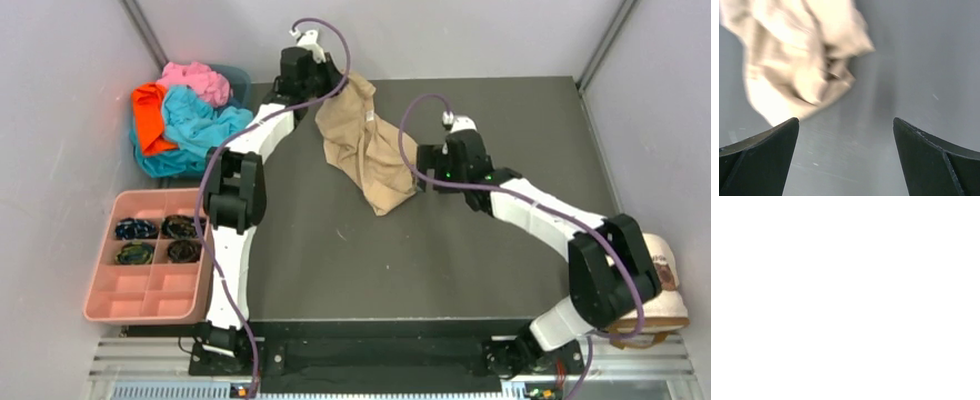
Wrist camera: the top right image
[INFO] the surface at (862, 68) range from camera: 23 cm
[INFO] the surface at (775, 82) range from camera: 22 cm
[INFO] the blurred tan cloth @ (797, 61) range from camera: 22 cm
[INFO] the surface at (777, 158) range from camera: 10 cm
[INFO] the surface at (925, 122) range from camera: 22 cm
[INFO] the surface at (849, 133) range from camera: 24 cm
